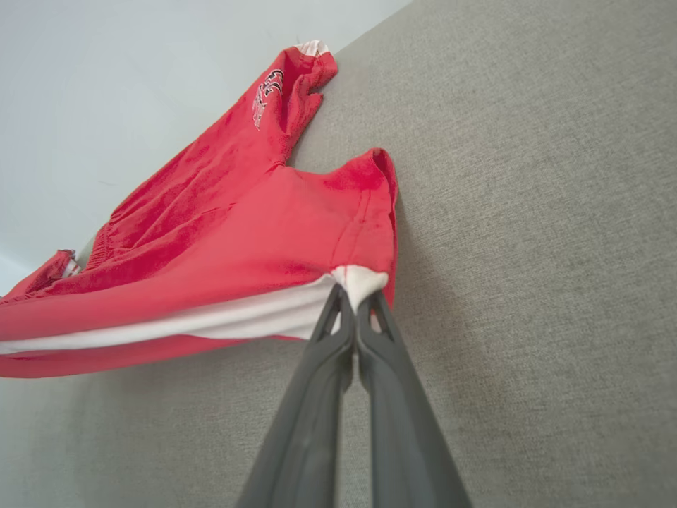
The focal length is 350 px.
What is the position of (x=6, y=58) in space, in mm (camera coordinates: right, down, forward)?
(-599, -353, 631)

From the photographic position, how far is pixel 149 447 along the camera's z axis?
24.1 centimetres

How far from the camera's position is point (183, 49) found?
0.601 metres

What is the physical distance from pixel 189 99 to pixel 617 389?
29.77 inches

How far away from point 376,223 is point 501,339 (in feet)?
0.265

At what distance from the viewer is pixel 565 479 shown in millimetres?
112

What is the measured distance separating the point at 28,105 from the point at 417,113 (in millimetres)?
843

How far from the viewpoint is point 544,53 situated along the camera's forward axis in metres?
0.187

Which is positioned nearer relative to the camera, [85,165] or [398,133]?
[398,133]

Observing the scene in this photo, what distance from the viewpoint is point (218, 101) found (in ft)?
2.200

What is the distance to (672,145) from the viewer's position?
0.408ft

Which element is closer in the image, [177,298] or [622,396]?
[622,396]

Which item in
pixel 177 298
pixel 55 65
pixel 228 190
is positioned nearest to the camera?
pixel 177 298

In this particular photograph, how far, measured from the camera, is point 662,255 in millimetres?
114

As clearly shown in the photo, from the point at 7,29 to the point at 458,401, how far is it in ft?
2.899

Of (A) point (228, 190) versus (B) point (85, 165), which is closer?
(A) point (228, 190)

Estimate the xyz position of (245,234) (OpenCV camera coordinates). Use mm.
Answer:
(-53, -11, 202)

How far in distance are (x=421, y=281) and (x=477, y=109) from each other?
4.32 inches

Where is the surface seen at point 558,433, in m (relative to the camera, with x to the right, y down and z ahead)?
(0.079, 0.065, 0.117)

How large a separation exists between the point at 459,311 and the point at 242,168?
0.224 m

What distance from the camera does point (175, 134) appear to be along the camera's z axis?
0.733 metres

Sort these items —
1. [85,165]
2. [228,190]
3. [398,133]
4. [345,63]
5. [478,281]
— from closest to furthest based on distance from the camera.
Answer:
1. [478,281]
2. [398,133]
3. [228,190]
4. [345,63]
5. [85,165]

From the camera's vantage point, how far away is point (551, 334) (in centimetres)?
12.7
